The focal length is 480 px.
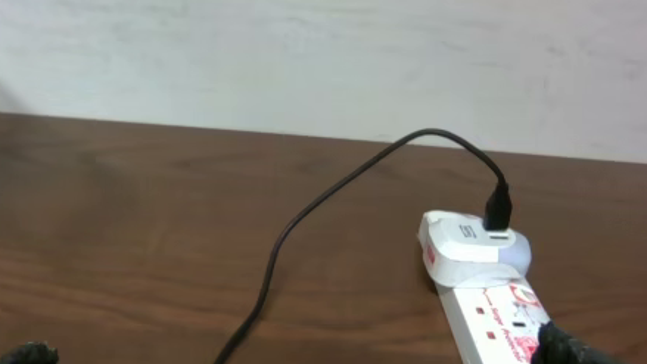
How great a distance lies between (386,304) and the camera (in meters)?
0.350

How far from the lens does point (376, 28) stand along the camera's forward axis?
561 mm

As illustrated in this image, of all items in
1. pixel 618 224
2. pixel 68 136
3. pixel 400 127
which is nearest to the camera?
pixel 618 224

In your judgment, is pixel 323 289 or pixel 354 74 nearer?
pixel 323 289

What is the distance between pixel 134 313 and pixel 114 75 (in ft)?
1.205

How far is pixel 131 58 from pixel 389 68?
309mm

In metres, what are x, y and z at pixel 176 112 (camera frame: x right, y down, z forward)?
(-0.188, -0.088, 0.599)

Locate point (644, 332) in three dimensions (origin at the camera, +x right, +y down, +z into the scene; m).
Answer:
(0.229, 0.108, 0.355)

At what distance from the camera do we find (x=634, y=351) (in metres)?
0.337

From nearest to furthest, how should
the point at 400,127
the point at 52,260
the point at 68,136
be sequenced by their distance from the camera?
the point at 52,260 → the point at 68,136 → the point at 400,127

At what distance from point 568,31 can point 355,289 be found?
0.408 m

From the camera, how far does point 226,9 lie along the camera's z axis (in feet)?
1.791

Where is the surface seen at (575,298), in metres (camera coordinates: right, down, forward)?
(0.193, 0.090, 0.380)

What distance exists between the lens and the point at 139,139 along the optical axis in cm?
55.5

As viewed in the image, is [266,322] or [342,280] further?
[342,280]

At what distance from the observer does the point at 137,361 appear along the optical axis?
278 mm

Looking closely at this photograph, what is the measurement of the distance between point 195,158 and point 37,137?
19.2 centimetres

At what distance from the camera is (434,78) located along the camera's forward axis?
1.932ft

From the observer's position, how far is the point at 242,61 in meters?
0.572

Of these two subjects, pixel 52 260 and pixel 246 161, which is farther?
pixel 246 161

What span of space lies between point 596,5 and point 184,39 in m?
0.459

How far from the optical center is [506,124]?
617 millimetres
